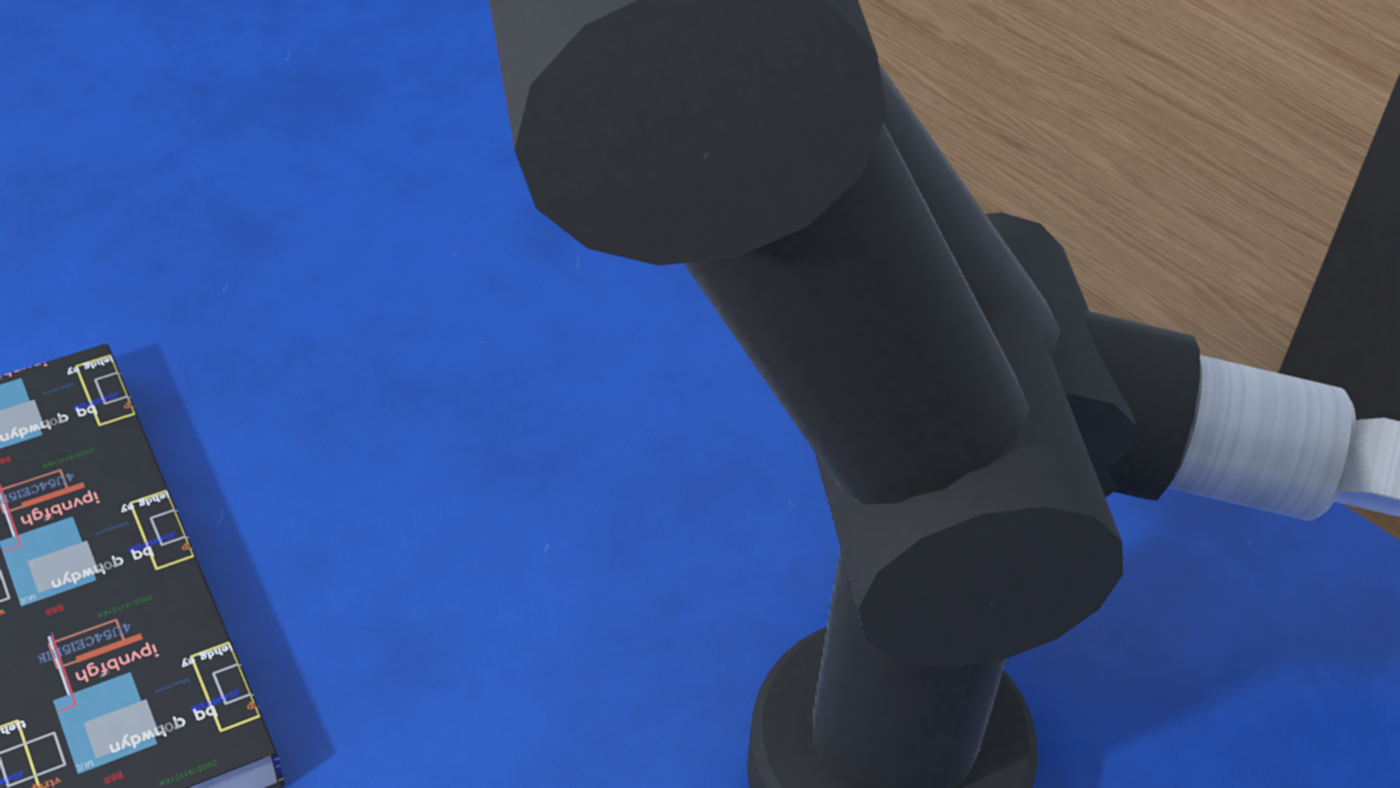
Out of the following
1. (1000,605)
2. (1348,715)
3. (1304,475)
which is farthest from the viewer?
(1348,715)

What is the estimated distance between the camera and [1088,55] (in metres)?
2.522

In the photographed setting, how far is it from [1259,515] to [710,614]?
0.836 feet

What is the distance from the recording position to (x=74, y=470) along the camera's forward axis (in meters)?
0.836

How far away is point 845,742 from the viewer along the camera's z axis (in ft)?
2.386

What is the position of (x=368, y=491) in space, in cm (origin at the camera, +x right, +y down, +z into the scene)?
(-14.7, 4.3, 87.2)

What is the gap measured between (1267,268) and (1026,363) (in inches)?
68.99

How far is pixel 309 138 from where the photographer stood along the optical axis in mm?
1019

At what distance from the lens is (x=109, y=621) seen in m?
0.788

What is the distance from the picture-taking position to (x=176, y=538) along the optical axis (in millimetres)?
816

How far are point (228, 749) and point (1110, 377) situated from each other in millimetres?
362

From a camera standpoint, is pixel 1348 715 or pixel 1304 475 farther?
pixel 1348 715

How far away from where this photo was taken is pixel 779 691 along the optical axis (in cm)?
77.3

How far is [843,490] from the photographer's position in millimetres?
619

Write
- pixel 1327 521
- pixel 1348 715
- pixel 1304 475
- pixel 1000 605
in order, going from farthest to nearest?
pixel 1327 521 → pixel 1348 715 → pixel 1304 475 → pixel 1000 605

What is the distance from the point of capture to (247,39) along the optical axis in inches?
42.05

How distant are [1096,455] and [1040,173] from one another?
1.695 m

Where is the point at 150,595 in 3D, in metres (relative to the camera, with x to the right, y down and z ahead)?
(-0.223, 0.082, 0.797)

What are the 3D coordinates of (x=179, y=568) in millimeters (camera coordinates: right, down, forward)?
(-213, 72, 806)

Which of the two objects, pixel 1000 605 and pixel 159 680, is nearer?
pixel 1000 605

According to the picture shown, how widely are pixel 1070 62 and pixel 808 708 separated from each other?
1.877 meters

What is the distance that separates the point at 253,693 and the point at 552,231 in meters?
0.293

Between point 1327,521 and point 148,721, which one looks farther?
point 1327,521
